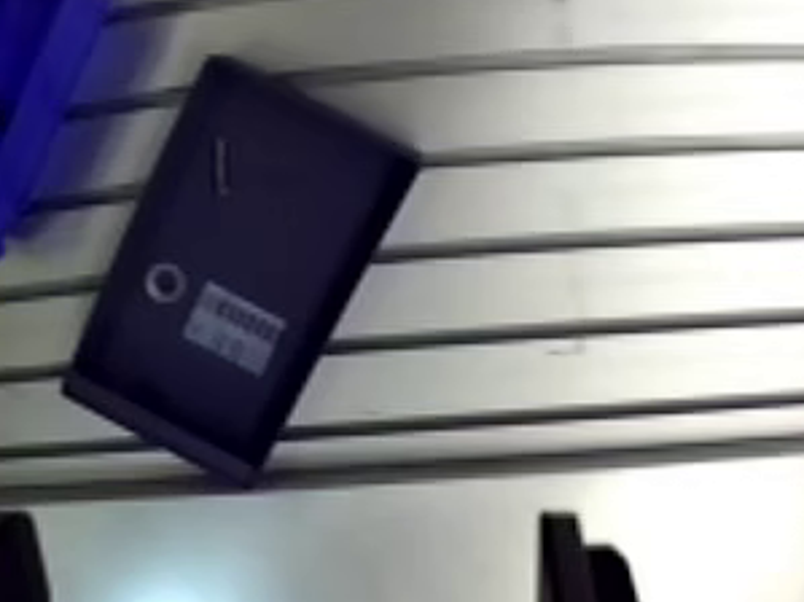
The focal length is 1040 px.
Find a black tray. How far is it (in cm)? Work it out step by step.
Location: (280, 181)
Edges: (143, 437), (317, 106)
Apparent span = √((317 - 143)² + (437 - 106)²) = 374 px
Real span ≈ 20.6 cm
Distance from the camera = focal length × real span / apparent span = 1040 × 20.6 / 374 = 57.3 cm
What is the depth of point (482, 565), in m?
0.616
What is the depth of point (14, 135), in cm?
46.7
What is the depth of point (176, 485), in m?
0.605
